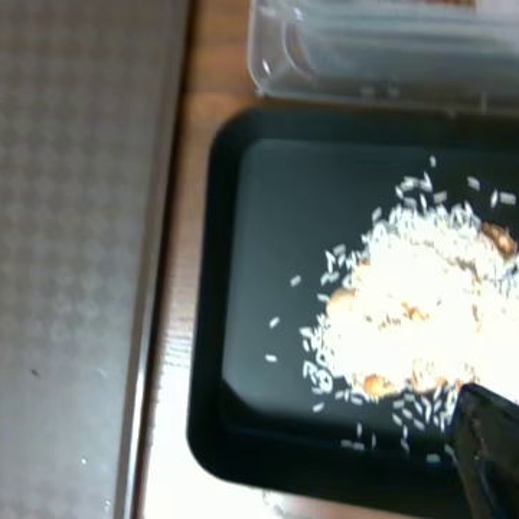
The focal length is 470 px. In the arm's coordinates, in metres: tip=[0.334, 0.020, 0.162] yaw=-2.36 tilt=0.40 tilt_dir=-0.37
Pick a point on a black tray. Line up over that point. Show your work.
Black tray: pixel (307, 165)
Where the gripper would land: (265, 301)
Gap right in the image ≈ 0.022 m
Gap up in the image ≈ 0.075 m
Image right, in the arm's axes = (cos(yaw), sin(yaw)) = (cos(-2.36), sin(-2.36)) = (-0.710, -0.704)
Image up, in the arm's axes = (-sin(yaw), cos(yaw)) = (0.704, -0.710)
Move = gap right × image right + gap up × image up = 0.022 × (-0.710, -0.704) + 0.075 × (0.704, -0.710) = (0.037, -0.069) m
Goal = tip + move = (0.334, 0.020) + (0.037, -0.069) = (0.371, -0.049) m
Length of the move = √(0.037² + (-0.069)²) = 0.078 m
Lined up to begin with (within 0.02 m)? 0.078 ≥ 0.02, so no
